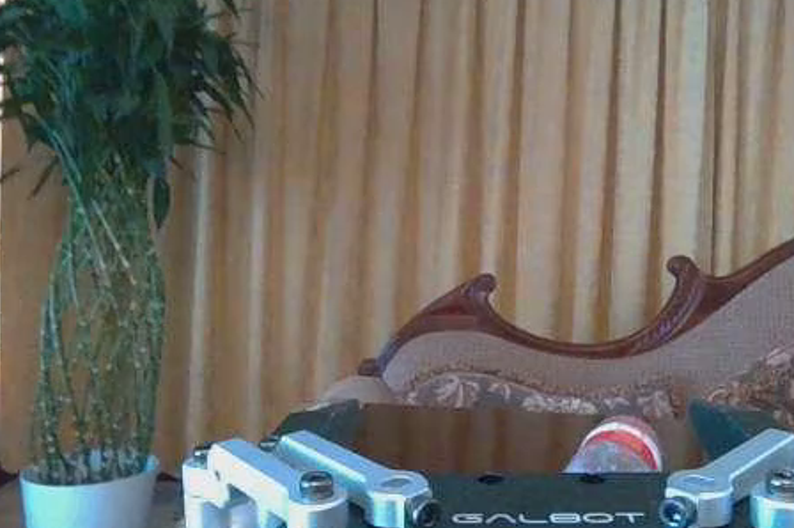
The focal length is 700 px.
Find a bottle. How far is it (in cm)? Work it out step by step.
Location: (622, 445)
Edges: (580, 444), (658, 444)
Size in the image = 658 − 580 = 78 px
True size ≈ 6.1 cm
Depth = focal length × true size / size in the image = 700 × 6.1 / 78 = 54.7 cm
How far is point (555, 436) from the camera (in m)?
0.71
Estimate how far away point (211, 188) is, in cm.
249.9
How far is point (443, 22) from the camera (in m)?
2.48
